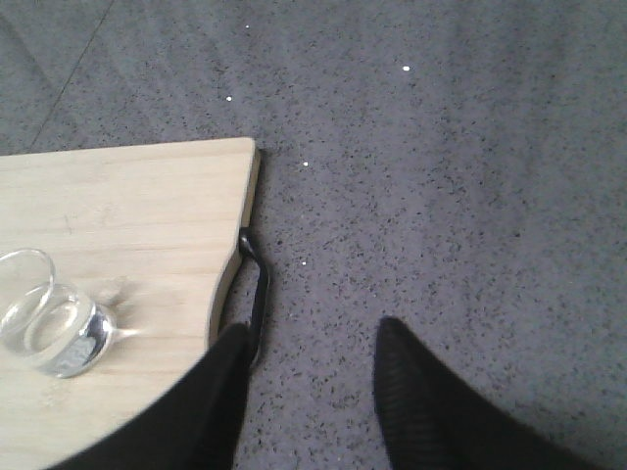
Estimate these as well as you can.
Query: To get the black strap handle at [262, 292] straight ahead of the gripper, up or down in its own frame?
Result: down
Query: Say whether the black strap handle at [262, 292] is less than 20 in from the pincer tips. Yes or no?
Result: yes
